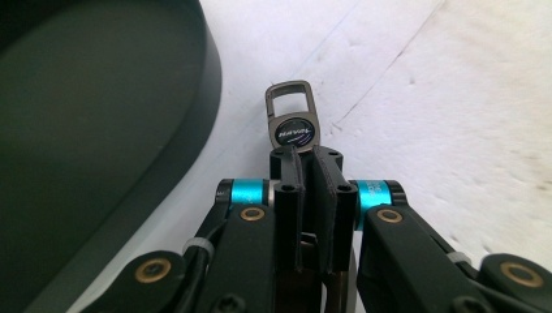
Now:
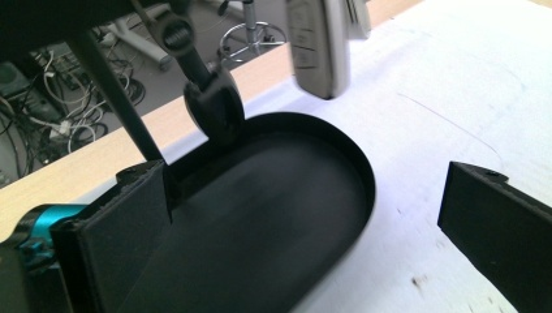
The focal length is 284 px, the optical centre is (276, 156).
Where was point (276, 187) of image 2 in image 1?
[75, 78]
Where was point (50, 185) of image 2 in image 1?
out of view
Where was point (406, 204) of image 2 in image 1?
[288, 71]
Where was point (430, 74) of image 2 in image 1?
out of view
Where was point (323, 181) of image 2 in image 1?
[153, 56]
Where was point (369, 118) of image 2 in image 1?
out of view
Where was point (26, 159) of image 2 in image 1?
out of view
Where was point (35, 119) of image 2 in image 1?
out of view
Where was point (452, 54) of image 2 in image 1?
out of view
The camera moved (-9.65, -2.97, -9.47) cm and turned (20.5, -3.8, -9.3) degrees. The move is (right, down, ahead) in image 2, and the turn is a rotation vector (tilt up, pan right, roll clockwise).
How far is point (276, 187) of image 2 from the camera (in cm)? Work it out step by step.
Same point in image 1: (75, 78)
Lens distortion: small
Corrected for the turn = (75, 78) rotated by (-20.5, 3.8, 9.3) degrees = (117, 155)
Shift in x = 117 − 276 = -159 px
Pixels from centre = 117 − 276 = -159 px
Depth = (focal length × move right − pixels from centre × move ahead) / shift = (284 × (-9.65) − (-159) × (-9.47)) / (-159) = (-2740.6 − 1505.73) / (-159) = -4246.33 / (-159) = 26.7 cm
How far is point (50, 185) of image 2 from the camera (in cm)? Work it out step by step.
Same point in image 1: out of view, so can't triangulate
Depth by eye ≈ 30.0 cm
